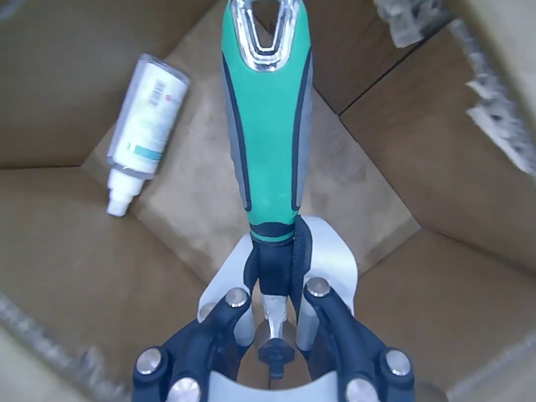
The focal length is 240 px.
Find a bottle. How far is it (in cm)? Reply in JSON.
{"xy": [146, 121], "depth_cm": 19.8}
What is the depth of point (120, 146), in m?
0.199
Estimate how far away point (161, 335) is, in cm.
19.4
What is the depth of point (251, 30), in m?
0.064
